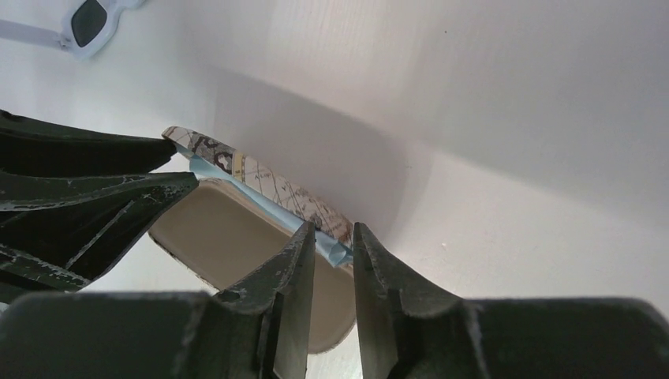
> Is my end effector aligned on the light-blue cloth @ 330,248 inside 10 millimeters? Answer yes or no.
No.
